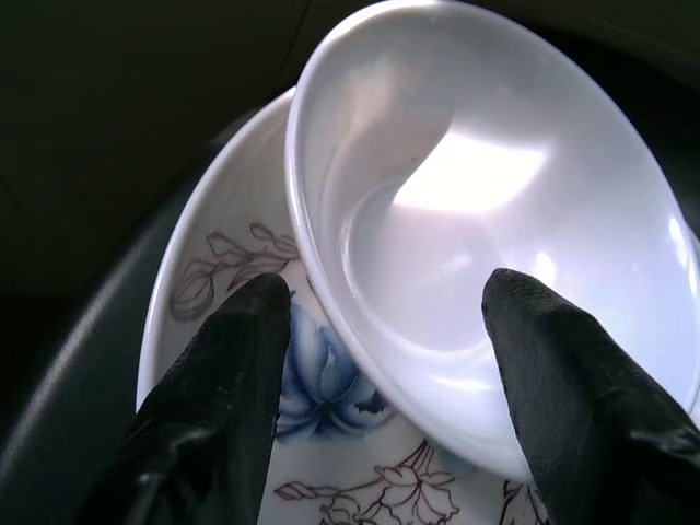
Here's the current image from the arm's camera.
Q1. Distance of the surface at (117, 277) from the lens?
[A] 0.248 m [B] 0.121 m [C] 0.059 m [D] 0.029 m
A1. [B]

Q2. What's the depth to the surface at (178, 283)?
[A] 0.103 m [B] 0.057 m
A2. [A]

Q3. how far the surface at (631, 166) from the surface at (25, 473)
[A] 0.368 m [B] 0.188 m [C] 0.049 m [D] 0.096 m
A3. [B]

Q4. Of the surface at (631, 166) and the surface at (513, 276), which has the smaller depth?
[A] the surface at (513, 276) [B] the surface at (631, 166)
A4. [A]

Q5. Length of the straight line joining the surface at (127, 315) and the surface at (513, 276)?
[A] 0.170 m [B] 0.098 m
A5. [B]

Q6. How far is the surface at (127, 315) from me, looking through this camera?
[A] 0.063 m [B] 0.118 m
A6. [B]

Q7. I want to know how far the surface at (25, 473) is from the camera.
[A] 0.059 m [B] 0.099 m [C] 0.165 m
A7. [B]

